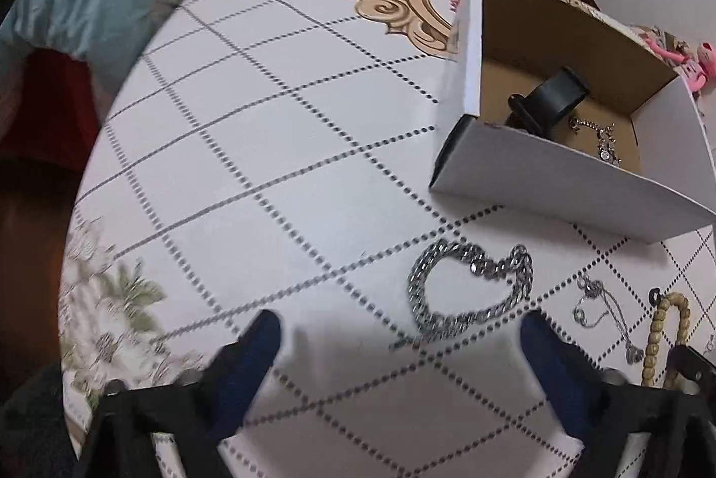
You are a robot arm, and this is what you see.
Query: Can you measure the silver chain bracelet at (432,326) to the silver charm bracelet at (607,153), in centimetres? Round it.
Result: Roughly 18 cm.
